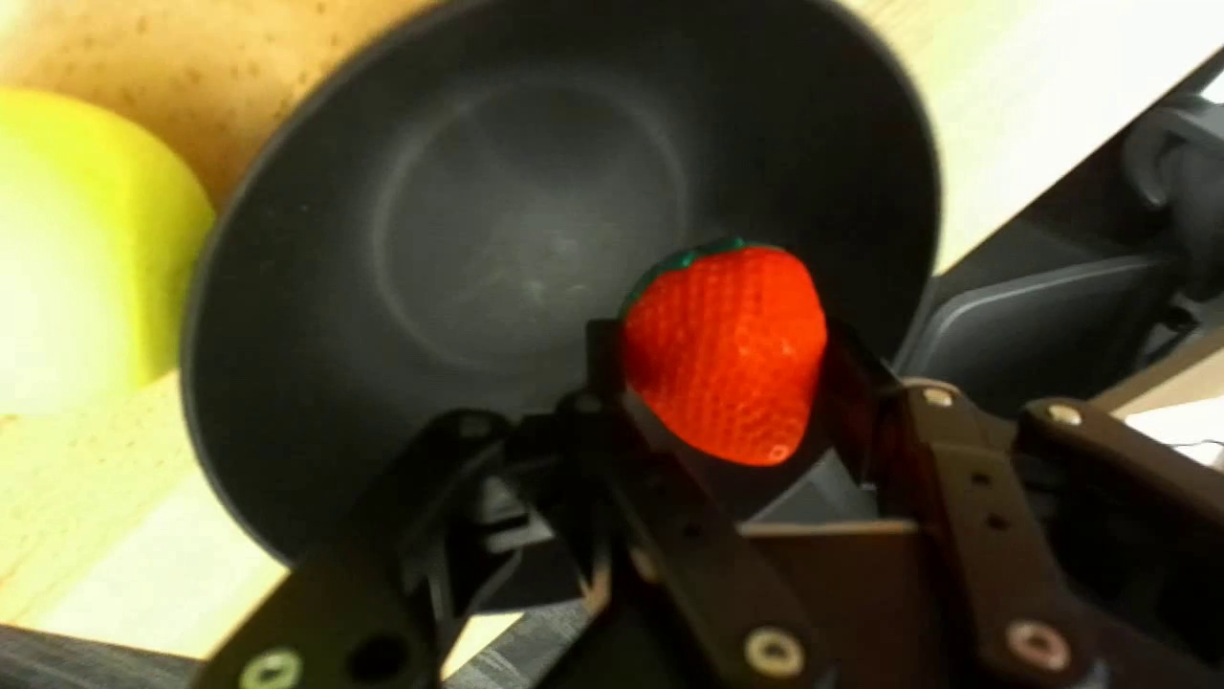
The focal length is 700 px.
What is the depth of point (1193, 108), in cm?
98.8
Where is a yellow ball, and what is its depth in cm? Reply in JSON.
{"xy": [103, 202], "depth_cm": 12.0}
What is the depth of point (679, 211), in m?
0.214
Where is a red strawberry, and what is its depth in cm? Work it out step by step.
Position in the image: (724, 336)
Endpoints: (698, 448), (743, 246)
Size in the image = sqrt((743 - 698)^2 + (448 - 246)^2) = 207 px
Real size: about 4.6 cm
Distance = focal length * real size / size in the image = 700 * 4.6 / 207 = 15.6 cm
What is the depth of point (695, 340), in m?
0.148
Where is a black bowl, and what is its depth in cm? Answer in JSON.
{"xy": [546, 140], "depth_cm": 18.6}
